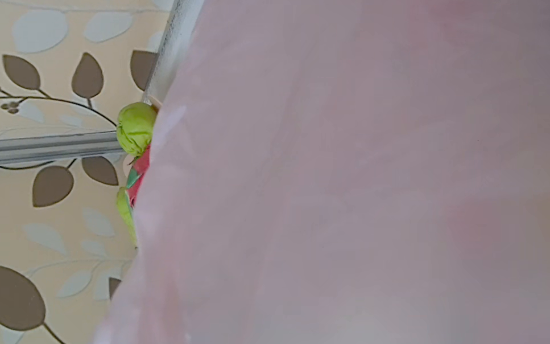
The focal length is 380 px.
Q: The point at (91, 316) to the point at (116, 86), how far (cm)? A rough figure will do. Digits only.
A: 40
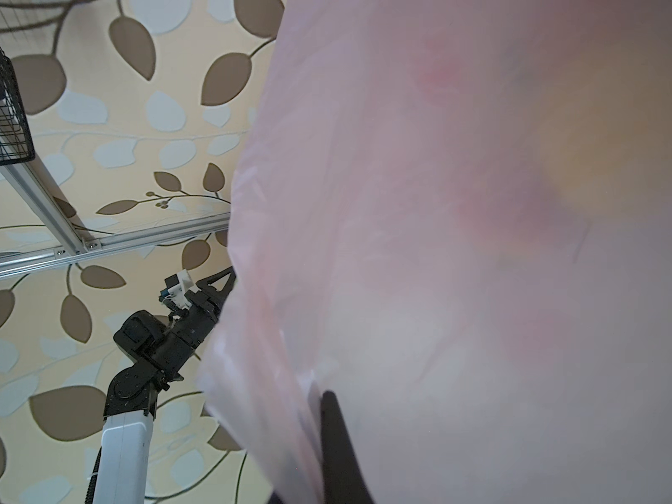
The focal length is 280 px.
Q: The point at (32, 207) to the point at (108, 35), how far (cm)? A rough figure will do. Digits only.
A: 33
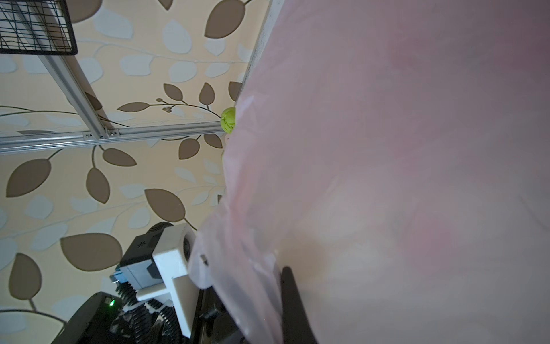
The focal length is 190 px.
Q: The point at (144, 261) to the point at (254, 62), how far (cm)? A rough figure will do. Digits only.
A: 52
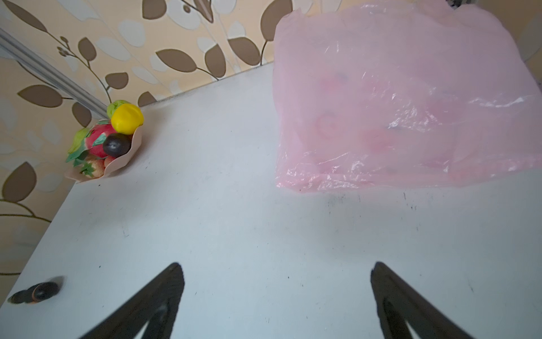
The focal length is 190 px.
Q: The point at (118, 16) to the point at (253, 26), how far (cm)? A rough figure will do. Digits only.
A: 36
